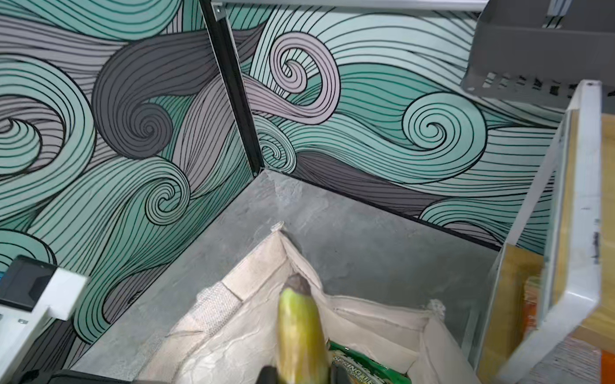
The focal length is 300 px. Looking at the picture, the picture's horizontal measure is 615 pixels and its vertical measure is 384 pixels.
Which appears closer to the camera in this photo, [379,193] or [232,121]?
[379,193]

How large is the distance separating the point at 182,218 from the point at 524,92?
65.2 centimetres

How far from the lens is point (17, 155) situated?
41.4 centimetres

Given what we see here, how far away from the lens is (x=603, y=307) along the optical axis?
14.8 cm

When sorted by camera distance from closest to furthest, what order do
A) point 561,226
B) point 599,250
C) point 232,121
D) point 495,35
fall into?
1. point 599,250
2. point 561,226
3. point 495,35
4. point 232,121

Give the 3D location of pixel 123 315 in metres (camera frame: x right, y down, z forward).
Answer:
(-0.354, 0.224, 0.552)

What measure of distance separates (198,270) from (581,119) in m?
0.605

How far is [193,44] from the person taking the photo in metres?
0.601

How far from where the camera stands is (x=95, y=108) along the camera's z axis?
0.484 m

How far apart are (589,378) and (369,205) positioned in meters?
0.452

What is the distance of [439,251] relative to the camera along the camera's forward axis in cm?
57.0

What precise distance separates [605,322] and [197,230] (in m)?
0.728

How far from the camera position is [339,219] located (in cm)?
65.6

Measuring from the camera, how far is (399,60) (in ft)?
1.622

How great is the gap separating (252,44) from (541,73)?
0.516 metres

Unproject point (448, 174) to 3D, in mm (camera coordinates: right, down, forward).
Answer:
(262, -28, 565)

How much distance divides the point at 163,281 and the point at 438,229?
579mm

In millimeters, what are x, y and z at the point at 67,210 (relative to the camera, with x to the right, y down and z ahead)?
(-397, 29, 482)

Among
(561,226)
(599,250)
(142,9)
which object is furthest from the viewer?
(142,9)

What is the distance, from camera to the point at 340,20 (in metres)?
0.504

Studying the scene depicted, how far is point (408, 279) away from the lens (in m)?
0.538

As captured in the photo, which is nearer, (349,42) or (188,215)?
(349,42)

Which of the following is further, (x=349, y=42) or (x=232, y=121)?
(x=232, y=121)
